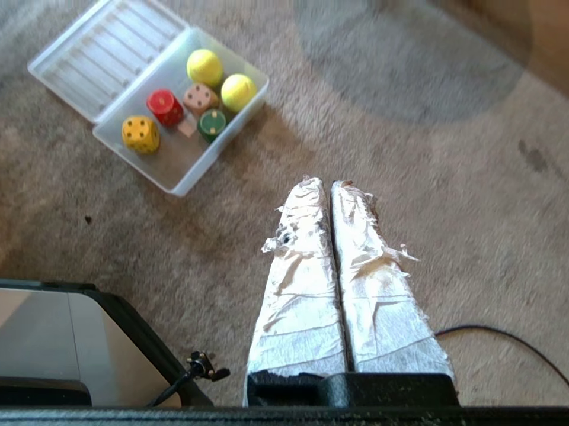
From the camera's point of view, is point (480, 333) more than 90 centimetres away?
No.

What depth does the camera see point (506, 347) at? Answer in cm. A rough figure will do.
Approx. 67 centimetres.

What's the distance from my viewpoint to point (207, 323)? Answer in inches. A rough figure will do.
Approx. 26 inches.

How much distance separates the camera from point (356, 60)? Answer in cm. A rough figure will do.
Approx. 78 centimetres.

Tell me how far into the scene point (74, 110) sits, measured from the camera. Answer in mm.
Approx. 746 millimetres.

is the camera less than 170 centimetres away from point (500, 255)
Yes.

